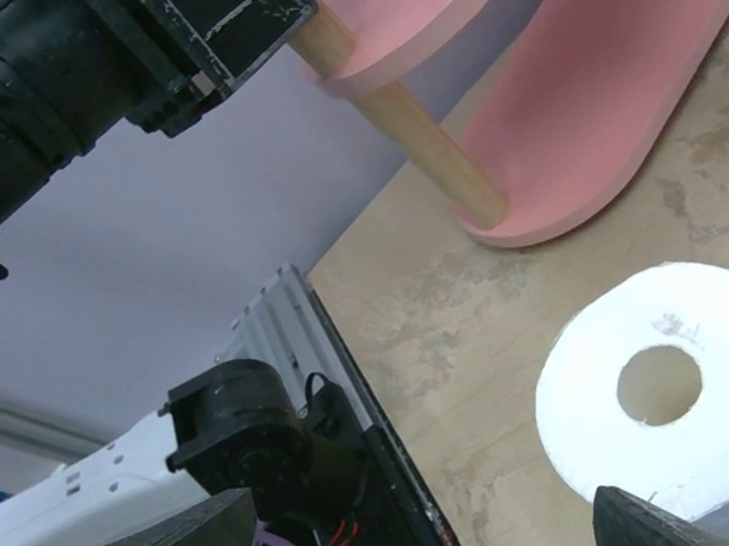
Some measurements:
Input: Where would you grab the bare white roll at (690, 415), its left or right side, to pull it in toward the middle of the image? Format: JSON
Output: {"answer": "left"}
Input: If a tool must reach the bare white roll at (690, 415) from the side not facing the wooden post at (390, 108), is that left or right, from the camera's view? Format: JSON
Output: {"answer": "right"}
Input: Suppose a radar at the camera lens pinged once. Would the echo off the wooden post at (390, 108) arrive before the echo off the bare white roll at (690, 415)? Format: JSON
Output: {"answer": "no"}
